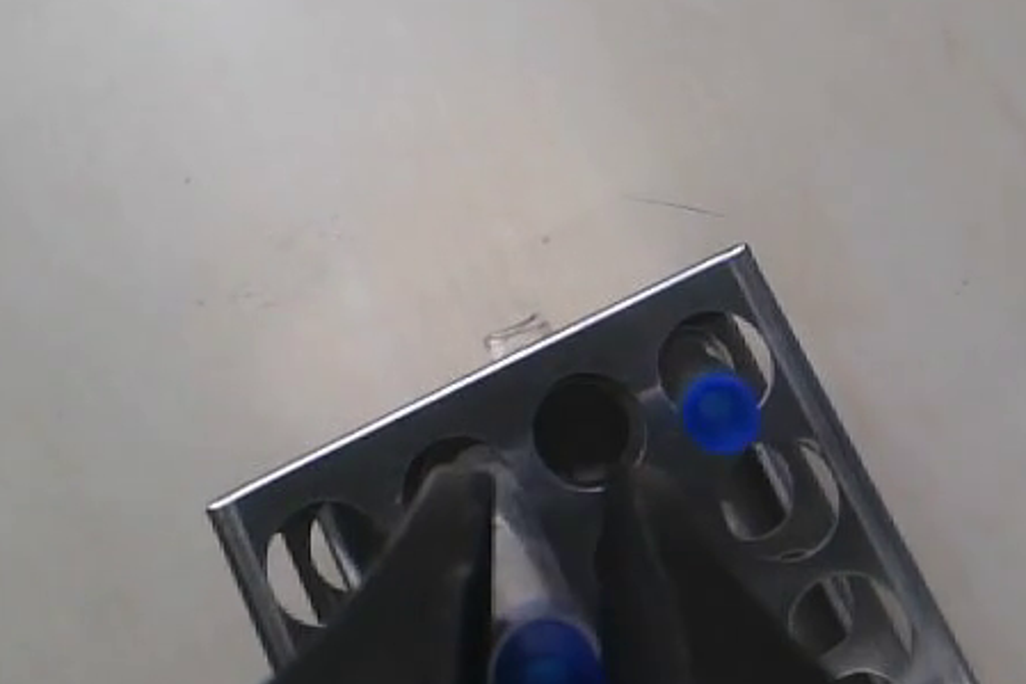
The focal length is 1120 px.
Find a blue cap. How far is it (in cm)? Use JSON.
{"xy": [720, 403], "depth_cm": 17.1}
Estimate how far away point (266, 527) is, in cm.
19.9
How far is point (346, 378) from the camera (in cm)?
28.9
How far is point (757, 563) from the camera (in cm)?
19.9
